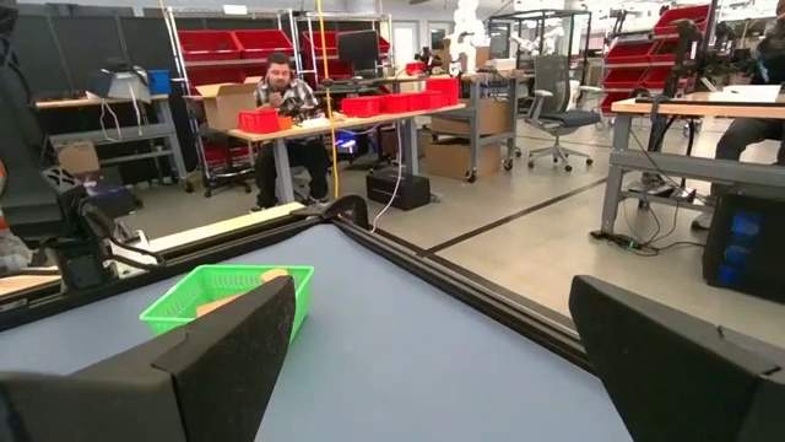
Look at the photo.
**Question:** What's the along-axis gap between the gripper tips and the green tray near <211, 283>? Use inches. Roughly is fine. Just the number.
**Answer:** 13

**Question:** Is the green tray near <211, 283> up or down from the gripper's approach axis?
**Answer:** down

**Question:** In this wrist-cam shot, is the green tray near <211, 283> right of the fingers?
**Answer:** No

